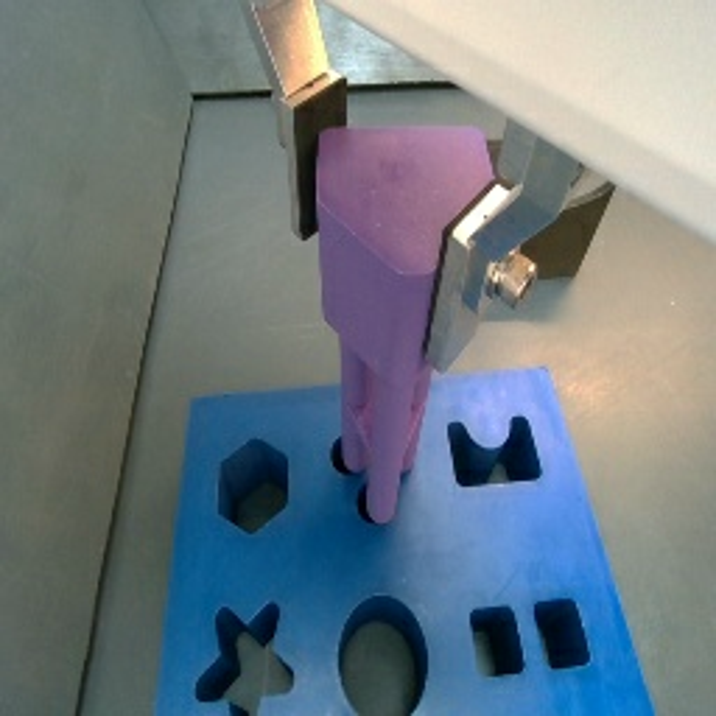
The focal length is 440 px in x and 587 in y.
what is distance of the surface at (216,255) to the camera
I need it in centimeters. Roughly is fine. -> about 39 cm
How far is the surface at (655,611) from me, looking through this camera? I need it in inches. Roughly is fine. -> about 10 in
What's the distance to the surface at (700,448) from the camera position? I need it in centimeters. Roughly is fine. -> about 31 cm
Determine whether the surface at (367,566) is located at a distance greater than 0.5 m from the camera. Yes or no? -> no
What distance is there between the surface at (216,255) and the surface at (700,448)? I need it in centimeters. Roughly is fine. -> about 40 cm
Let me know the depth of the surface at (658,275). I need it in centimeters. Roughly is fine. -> about 38 cm
